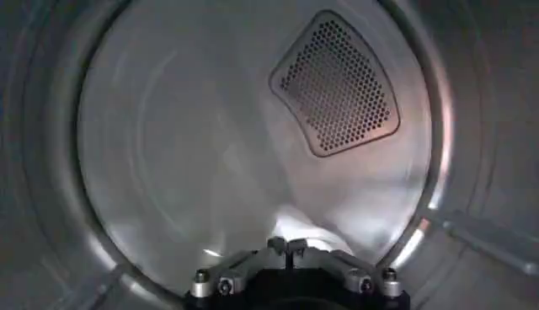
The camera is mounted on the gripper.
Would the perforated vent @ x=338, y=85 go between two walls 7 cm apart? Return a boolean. False
